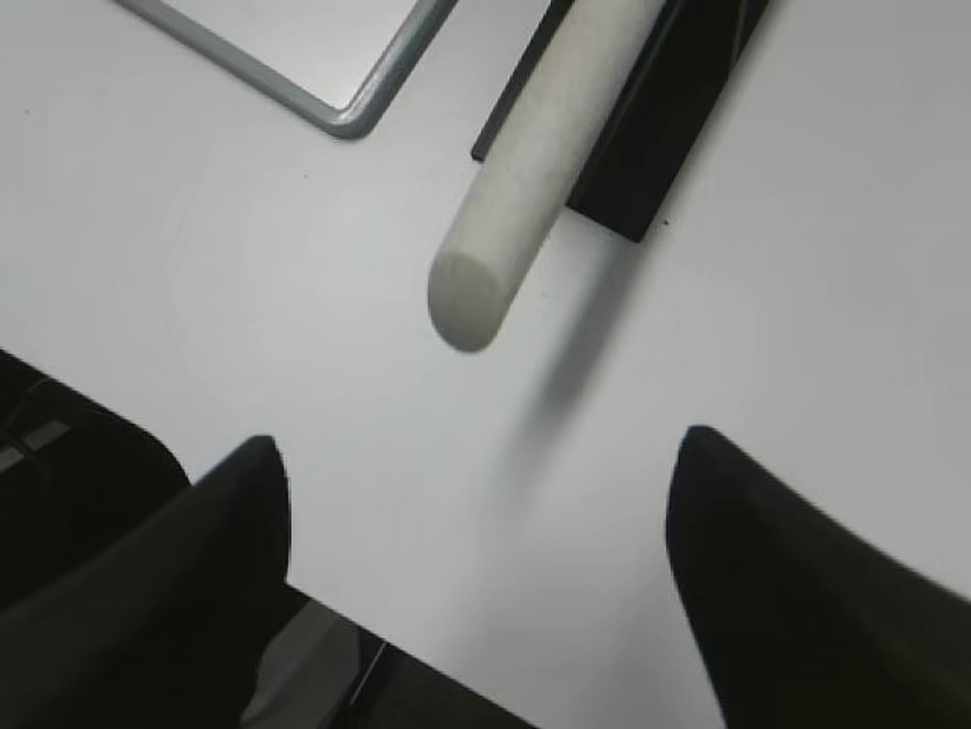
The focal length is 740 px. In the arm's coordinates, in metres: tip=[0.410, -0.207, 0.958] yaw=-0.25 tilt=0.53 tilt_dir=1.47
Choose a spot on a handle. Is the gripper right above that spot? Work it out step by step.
Handle: at (531, 170)
Spot straight below the gripper: (512, 444)
Offset right in the image ≈ 0.009 m
Offset up in the image ≈ 0.062 m
Image right, in the arm's axes = (cos(yaw), sin(yaw)) = (cos(-0.25), sin(-0.25)) = (0.969, -0.247)
Image up, in the arm's axes = (-sin(yaw), cos(yaw)) = (0.247, 0.969)
Move = offset right · image right + offset up · image up = 0.009 · (0.969, -0.247) + 0.062 · (0.247, 0.969) = (0.024, 0.058) m
Goal = tip + move = (0.410, -0.207) + (0.024, 0.058) = (0.434, -0.149) m
Length of the move = √(0.024² + 0.058²) = 0.063 m
Lined up (within 0.02 m)? 0.063 ≥ 0.02, so no
